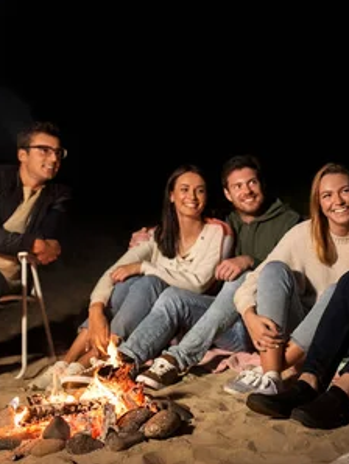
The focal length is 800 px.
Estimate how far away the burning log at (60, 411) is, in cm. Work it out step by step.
Edge pixels: (24, 416), (98, 403)
Actual size: about 31.8 cm
Size in the image = sqrt((98 - 24)^2 + (416 - 403)^2) = 75 px
Distance from the camera = focal length * actual size / size in the image = 800 * 31.8 / 75 = 339.2 cm
